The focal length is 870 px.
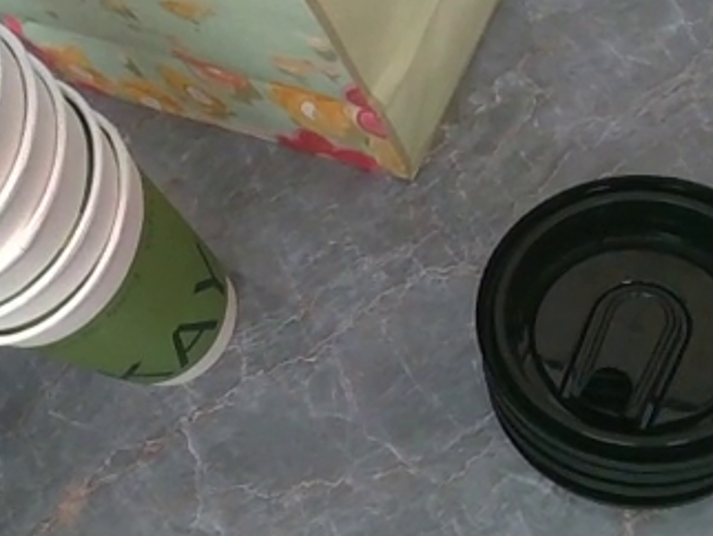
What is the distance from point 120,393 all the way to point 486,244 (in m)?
0.17

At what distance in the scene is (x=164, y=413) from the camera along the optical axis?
360 millimetres

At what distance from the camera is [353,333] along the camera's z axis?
346 millimetres

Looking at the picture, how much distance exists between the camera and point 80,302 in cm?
26.1

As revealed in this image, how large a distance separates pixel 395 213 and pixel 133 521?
0.544 ft

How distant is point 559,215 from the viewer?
0.28 meters

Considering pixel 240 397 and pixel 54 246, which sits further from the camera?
pixel 240 397

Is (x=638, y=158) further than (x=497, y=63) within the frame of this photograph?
No

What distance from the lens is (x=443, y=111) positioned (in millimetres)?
369

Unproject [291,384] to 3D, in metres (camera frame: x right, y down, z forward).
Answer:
(-0.027, 0.047, 0.347)

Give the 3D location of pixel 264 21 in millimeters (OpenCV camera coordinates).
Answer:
(-30, -79, 276)

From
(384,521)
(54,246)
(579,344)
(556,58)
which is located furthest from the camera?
(556,58)

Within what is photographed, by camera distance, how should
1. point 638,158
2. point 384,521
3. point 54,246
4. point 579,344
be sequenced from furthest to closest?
1. point 638,158
2. point 384,521
3. point 579,344
4. point 54,246

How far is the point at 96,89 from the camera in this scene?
1.433ft

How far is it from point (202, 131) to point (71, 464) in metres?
0.16

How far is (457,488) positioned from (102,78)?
10.16 inches

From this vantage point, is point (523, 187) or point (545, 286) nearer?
point (545, 286)

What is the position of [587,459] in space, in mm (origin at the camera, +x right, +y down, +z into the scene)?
(64, 53, 248)

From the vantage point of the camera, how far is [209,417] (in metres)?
0.35

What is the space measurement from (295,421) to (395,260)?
7.6 centimetres

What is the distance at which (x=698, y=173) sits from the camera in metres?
0.33

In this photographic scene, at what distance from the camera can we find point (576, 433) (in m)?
0.25

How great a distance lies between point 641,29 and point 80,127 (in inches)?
8.92
